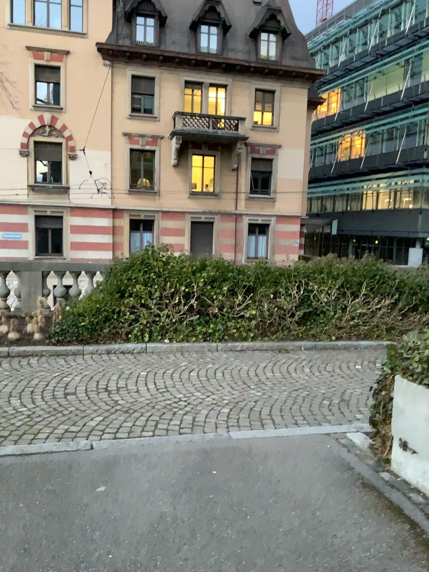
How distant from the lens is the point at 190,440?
365cm

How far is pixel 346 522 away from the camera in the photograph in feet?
8.71

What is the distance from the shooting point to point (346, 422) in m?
4.40

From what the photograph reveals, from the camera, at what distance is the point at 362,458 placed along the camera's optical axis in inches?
132

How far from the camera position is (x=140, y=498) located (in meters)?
2.80

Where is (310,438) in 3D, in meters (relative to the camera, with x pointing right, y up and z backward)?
(0.76, -1.24, -3.71)

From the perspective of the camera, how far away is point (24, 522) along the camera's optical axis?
250 centimetres

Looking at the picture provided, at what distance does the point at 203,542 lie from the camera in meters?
2.32

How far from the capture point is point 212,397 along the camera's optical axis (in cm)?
468

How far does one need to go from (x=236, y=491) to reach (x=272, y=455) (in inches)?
21.5

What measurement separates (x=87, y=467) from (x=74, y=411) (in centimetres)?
125

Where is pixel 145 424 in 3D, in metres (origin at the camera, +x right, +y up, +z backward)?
(-0.59, -1.25, -4.08)

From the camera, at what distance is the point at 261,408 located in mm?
4574

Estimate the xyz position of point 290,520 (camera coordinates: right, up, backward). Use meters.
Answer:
(0.43, -1.34, -2.62)
